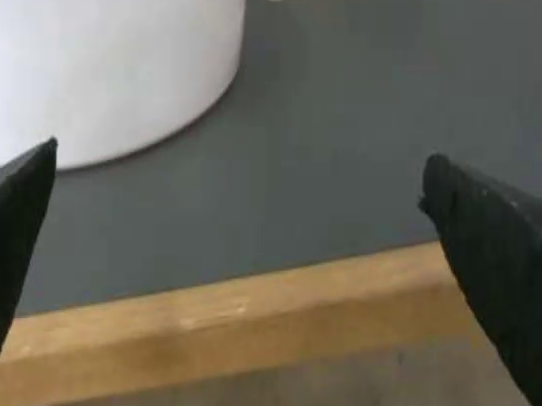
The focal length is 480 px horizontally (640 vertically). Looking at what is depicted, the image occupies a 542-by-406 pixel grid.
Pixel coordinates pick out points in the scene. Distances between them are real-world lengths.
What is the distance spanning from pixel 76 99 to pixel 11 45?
0.105 ft

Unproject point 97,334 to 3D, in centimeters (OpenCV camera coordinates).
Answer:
(-6.2, 3.6, 16.8)

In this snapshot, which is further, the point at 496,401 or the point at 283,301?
the point at 496,401

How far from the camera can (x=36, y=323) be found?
170 mm

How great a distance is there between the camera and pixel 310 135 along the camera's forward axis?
9.76 inches

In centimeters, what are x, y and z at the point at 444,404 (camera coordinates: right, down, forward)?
(35.6, 31.4, 108.3)

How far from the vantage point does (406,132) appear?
24.5 cm

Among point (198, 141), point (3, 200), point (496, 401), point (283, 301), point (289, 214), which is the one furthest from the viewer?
point (496, 401)

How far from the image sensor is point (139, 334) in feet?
0.556

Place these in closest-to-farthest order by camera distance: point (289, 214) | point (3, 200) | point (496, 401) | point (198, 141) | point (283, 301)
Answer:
point (3, 200) → point (283, 301) → point (289, 214) → point (198, 141) → point (496, 401)

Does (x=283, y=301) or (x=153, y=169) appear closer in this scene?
(x=283, y=301)

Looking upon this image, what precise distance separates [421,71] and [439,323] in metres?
0.134

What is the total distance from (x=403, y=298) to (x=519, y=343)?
0.274ft

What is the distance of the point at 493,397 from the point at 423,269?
3.388ft

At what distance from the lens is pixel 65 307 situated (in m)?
0.175

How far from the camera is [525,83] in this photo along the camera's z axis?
0.273m

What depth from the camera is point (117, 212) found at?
20.9 cm

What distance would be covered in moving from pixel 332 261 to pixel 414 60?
149 mm

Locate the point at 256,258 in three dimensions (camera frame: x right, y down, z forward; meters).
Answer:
(-0.006, 0.016, 0.190)

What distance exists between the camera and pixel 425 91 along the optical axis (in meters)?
0.272

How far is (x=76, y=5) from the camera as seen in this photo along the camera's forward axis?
0.602ft

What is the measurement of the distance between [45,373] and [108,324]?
27 millimetres

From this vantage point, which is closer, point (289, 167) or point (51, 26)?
point (51, 26)
